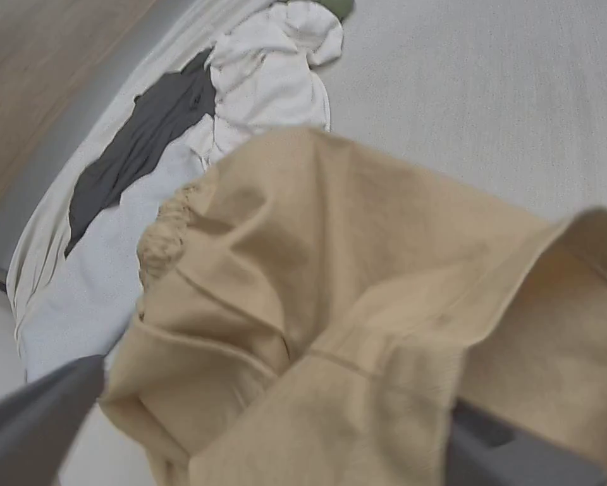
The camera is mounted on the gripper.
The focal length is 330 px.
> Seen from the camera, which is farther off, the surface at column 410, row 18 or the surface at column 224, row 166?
The surface at column 410, row 18.
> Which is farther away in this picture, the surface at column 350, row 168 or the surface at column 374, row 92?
The surface at column 374, row 92.
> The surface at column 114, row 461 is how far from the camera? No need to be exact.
0.21 m.
